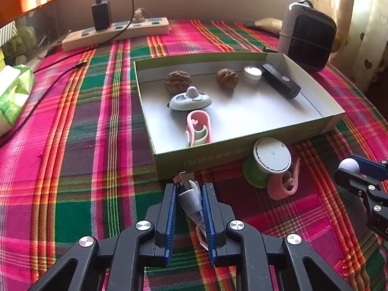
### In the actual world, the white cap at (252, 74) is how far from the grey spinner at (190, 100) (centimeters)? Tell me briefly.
They're about 11.2 centimetres apart.

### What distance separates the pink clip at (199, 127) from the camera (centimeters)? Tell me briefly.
17.3 centimetres from the camera.

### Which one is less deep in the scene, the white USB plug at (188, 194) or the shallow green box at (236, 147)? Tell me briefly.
The closer one is the white USB plug.

